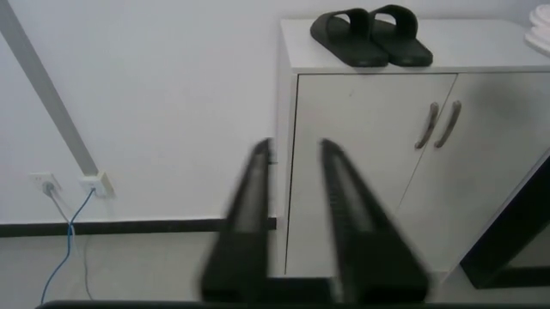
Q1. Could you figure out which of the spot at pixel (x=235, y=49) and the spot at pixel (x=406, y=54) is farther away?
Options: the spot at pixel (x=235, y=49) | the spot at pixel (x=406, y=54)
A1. the spot at pixel (x=235, y=49)

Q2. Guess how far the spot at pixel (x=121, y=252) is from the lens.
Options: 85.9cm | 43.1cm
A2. 85.9cm

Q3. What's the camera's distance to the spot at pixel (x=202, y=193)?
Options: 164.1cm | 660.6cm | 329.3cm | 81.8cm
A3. 81.8cm

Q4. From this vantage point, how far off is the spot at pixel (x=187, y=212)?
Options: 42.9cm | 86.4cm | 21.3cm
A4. 86.4cm

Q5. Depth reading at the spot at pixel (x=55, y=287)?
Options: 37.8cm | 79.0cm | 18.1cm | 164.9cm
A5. 79.0cm

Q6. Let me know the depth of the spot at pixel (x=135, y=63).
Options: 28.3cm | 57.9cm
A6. 57.9cm

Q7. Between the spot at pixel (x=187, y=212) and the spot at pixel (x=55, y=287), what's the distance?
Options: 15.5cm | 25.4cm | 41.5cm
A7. 41.5cm

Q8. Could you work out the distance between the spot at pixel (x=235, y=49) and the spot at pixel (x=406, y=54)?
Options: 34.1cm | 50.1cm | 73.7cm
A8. 34.1cm

